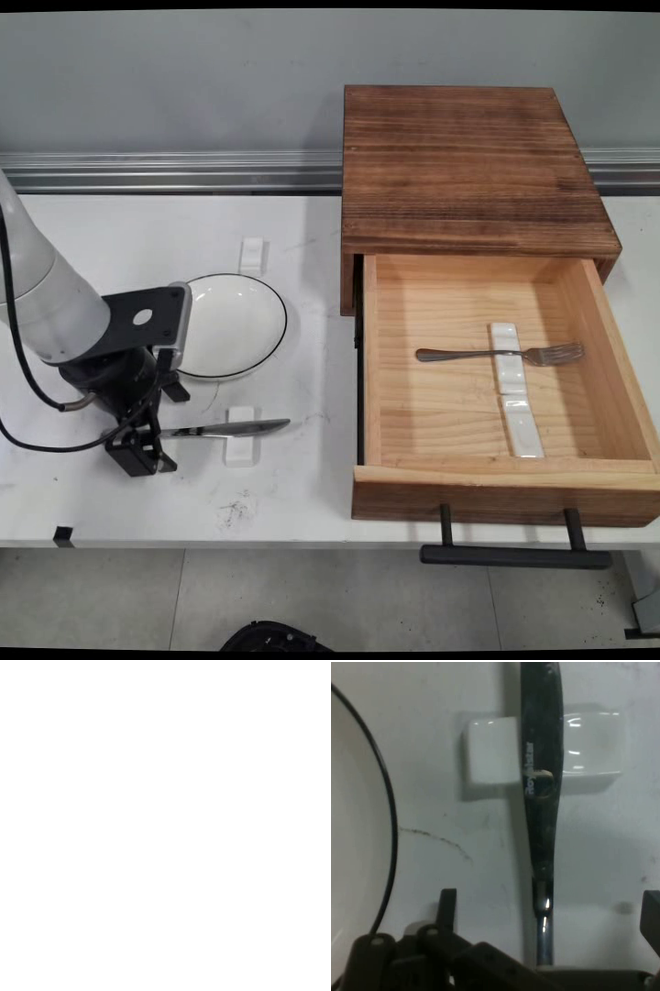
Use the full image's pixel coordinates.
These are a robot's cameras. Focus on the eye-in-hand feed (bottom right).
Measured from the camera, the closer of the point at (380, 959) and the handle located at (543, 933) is the point at (380, 959).
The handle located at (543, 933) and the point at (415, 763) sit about 10.2 centimetres from each other.
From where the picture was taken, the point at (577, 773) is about 18.5 centimetres away.
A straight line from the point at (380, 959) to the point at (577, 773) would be 11.6 centimetres long.
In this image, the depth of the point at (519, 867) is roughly 20.1 centimetres.
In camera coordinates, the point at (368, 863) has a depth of 19.6 centimetres.
